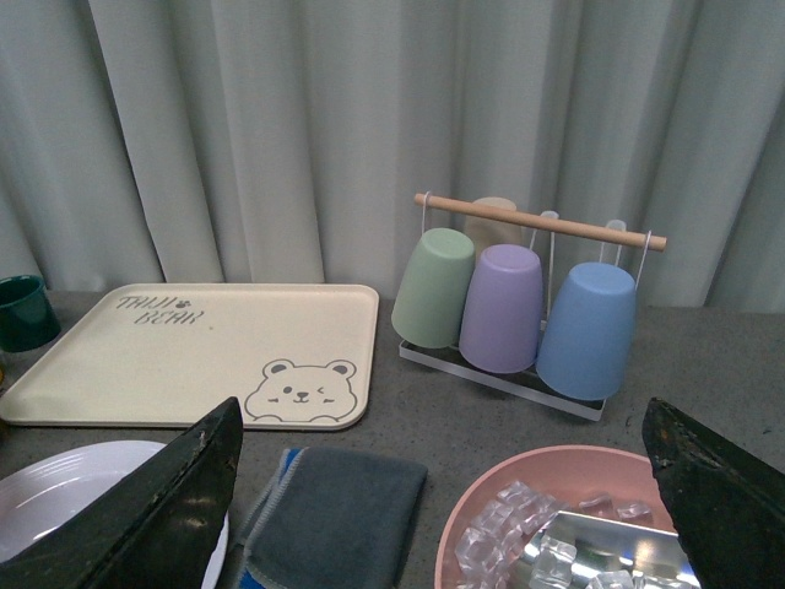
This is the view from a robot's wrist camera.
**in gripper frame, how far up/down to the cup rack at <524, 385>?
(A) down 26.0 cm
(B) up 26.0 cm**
A

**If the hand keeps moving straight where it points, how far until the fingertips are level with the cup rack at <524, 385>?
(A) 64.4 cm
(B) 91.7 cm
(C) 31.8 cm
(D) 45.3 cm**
C

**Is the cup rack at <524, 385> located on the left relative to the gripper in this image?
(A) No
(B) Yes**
A

